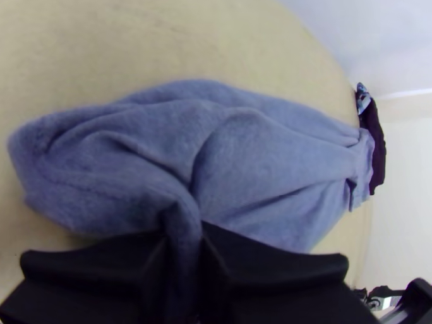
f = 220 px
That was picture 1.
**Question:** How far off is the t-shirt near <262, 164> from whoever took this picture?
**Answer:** Estimated at 14.2 centimeters.

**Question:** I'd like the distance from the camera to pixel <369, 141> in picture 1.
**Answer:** Maybe 32.9 centimeters.

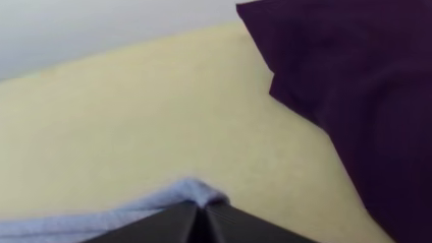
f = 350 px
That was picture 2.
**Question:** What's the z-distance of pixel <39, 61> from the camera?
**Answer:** The camera is 58.2 centimeters from pixel <39, 61>.

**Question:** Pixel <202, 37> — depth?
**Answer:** I'd estimate 41.8 centimeters.

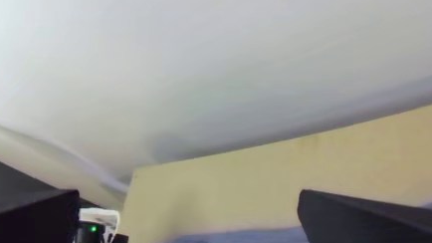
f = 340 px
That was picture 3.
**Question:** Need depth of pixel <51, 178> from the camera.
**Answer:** I'd estimate 156.5 centimeters.

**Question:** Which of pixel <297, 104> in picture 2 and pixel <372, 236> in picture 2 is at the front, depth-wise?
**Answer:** Looks like pixel <372, 236> in picture 2.

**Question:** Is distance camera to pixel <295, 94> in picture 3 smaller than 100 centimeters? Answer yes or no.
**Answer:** yes

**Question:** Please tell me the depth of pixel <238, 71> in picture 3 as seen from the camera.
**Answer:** Roughly 60.9 centimeters from the viewpoint.

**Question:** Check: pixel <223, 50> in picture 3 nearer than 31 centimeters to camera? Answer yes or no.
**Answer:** no

